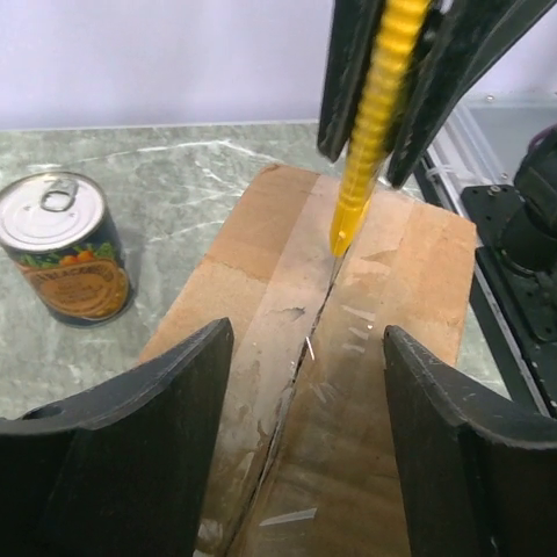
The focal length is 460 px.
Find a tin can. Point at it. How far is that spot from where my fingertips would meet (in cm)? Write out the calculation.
Where the fingertips would meet: pixel (305, 335), depth: about 14.9 cm
Tin can: pixel (50, 219), depth: about 30.8 cm
Forward = object depth - fingertip depth = 30.8 - 14.9 = 15.9 cm
Right of the fingertips: about -18.1 cm
Down from the fingertips: about -6.0 cm
Straight-line distance = sqrt(forward^2 + right^2 + down^2) = sqrt(15.9^2 + (-18.1)^2 + (-6.0)^2) = 24.8 cm
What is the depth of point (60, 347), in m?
0.37
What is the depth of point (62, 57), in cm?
48.8
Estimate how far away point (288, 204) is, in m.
0.19
